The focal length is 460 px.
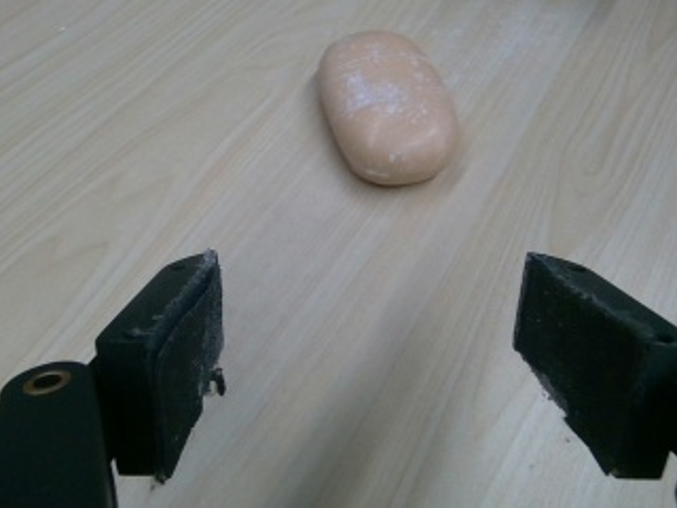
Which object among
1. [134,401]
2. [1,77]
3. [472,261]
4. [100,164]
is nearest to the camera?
[134,401]

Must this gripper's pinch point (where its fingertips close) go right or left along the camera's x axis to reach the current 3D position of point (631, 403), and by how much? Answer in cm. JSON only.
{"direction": "right", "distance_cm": 3.6}

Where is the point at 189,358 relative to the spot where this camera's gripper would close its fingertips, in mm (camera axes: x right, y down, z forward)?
(-34, 11, -35)

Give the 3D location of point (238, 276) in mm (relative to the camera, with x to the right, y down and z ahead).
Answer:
(-41, 9, 188)

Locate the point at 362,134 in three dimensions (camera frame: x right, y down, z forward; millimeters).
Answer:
(10, -52, 198)

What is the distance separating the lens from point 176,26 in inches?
10.51

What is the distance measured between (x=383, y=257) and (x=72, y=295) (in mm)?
128

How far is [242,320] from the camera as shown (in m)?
0.179

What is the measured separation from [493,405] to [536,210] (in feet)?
0.298

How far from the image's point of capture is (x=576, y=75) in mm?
251

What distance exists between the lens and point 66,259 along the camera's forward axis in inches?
7.50

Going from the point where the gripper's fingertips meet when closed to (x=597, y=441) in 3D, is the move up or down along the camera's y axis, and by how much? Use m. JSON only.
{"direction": "down", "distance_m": 0.024}

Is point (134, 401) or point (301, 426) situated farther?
point (301, 426)

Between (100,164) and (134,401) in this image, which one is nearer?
(134,401)

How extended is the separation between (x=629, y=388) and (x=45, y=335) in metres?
0.189

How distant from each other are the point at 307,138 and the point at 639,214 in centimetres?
15.6

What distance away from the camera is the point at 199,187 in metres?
0.210

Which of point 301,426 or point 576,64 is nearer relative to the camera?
point 301,426

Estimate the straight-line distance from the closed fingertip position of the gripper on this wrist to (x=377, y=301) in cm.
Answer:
7.2

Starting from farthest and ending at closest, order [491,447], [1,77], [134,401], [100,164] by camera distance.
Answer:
[1,77] > [100,164] > [491,447] > [134,401]

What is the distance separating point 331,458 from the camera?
15.5cm

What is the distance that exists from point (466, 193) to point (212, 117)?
0.131 meters

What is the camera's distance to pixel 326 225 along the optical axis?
0.659 feet

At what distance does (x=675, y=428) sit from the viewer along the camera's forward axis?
6.9 cm

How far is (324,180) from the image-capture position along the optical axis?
0.697 feet

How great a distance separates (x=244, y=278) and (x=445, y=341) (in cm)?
8.4

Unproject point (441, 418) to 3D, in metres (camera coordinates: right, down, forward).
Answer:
(0.036, 0.058, 0.162)
